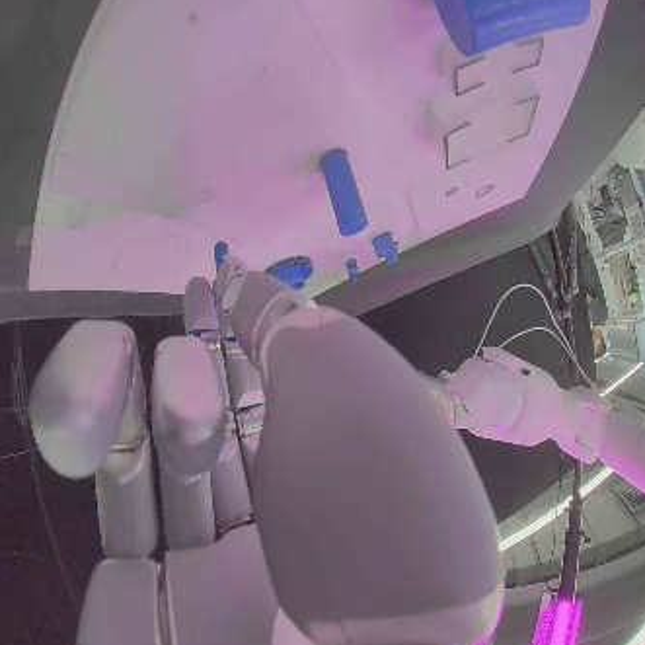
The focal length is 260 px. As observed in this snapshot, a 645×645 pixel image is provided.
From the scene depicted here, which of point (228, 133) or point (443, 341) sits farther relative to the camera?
point (443, 341)

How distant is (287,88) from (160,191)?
8.4 cm

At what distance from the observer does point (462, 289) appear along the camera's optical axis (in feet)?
2.356

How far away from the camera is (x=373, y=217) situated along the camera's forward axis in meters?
0.251

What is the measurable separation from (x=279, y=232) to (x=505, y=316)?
2.387 feet

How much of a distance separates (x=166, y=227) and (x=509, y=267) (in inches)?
32.67

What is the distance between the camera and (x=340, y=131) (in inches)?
5.67

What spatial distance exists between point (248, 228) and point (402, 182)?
13.2 cm

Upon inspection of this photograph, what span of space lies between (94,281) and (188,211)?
0.357 ft

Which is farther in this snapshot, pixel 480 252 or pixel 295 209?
pixel 480 252

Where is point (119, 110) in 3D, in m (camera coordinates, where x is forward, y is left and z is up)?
(0.077, 0.080, 0.074)

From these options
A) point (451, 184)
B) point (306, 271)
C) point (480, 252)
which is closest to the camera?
point (451, 184)

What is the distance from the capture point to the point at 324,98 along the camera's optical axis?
11.9 cm

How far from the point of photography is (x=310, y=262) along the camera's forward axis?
0.305 metres

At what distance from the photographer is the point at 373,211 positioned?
0.241 m

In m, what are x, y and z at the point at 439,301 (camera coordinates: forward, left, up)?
(0.745, -0.346, 0.056)

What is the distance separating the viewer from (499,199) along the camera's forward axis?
0.959 ft

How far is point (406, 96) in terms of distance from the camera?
0.129 m

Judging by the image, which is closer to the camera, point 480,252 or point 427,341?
point 480,252

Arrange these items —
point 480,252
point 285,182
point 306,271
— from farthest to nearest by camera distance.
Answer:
point 480,252 > point 306,271 > point 285,182

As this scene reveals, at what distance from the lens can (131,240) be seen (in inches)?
6.15

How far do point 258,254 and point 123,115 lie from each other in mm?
177

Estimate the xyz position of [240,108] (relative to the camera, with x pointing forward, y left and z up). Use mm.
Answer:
(108, 37, 83)
